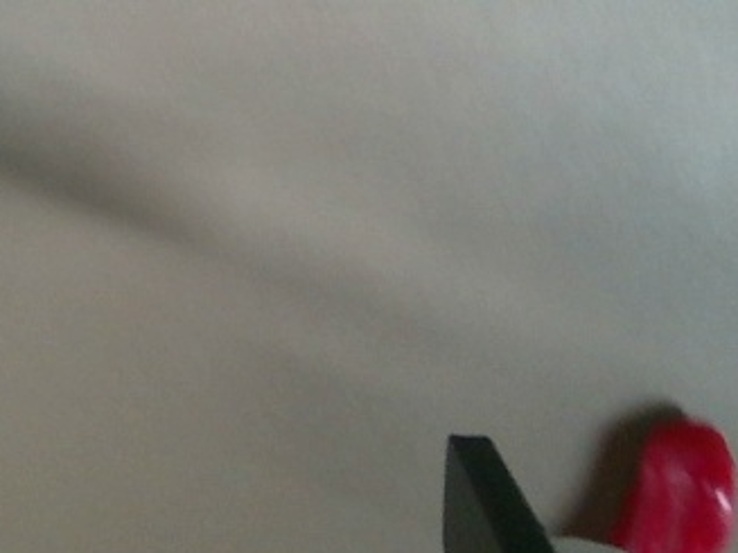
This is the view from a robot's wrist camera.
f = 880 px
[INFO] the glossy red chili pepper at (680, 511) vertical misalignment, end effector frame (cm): down: 5.5
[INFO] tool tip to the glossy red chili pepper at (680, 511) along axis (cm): 9.6
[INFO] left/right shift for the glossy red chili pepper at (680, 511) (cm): right: 14.3
